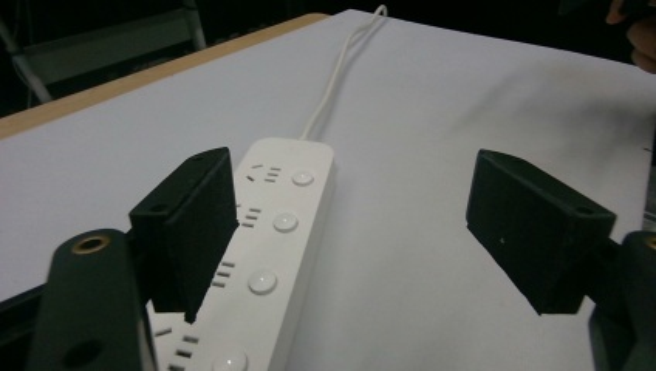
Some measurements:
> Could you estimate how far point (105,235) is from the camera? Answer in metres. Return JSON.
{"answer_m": 0.072}
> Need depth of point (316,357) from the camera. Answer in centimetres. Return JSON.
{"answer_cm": 17.7}
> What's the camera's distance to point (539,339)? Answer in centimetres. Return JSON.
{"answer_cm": 18.2}
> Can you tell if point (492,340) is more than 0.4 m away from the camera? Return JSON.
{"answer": false}
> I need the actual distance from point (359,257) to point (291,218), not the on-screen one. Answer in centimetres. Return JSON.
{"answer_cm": 5.4}
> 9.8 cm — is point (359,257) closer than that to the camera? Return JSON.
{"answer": false}
